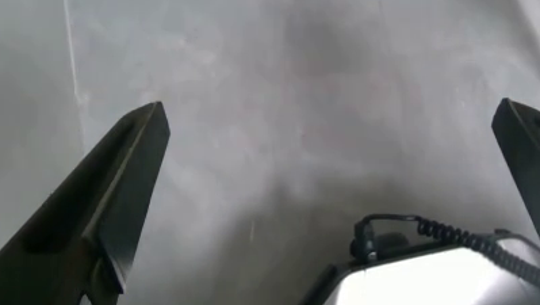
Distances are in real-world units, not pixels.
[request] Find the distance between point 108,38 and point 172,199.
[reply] 12.1 inches
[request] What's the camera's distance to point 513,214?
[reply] 31.0 inches
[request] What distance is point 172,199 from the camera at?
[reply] 29.9 inches
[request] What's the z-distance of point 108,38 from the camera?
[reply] 31.1 inches
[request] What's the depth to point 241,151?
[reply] 30.6 inches
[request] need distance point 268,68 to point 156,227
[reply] 13.3 inches
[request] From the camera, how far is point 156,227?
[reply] 29.5 inches
